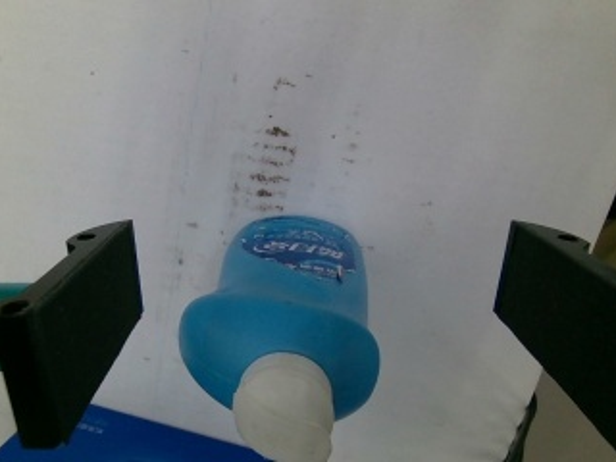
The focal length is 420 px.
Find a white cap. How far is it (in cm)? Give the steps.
Position in the image: (282, 399)
Edge pixels: (233, 407), (332, 407)
Apparent size = 332 - 233 = 99 px
Real size ≈ 3.1 cm
Distance = focal length × real size / apparent size = 420 × 3.1 / 99 = 13.2 cm
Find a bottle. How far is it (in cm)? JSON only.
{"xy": [280, 345], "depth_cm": 14.9}
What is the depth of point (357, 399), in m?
0.159
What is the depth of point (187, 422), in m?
0.366
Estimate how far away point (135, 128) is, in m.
0.309
